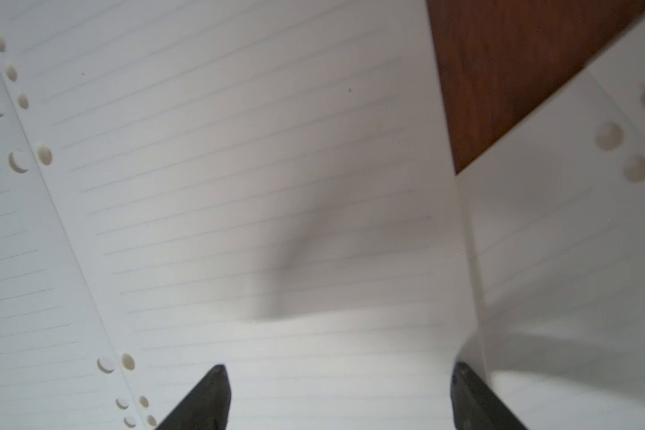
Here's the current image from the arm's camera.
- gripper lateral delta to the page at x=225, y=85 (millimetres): left 39
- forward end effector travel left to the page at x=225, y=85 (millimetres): 38
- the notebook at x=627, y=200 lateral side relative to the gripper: right
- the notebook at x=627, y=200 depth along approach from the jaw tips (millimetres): 6
